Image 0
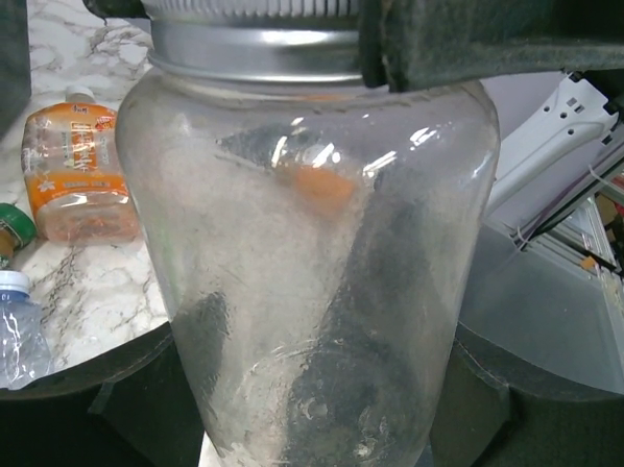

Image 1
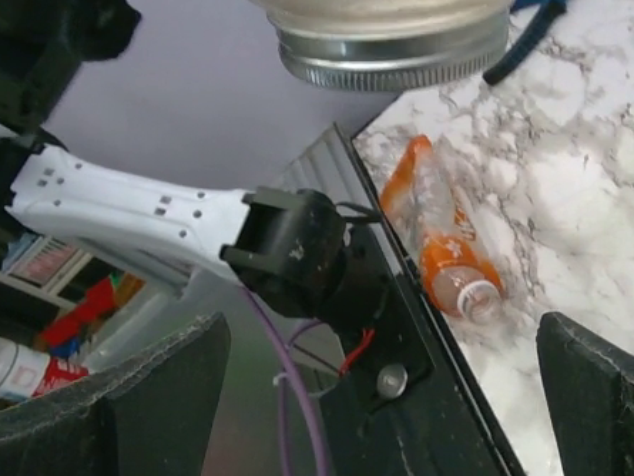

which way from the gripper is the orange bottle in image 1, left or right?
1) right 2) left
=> 1)
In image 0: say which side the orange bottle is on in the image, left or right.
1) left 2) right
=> 1)
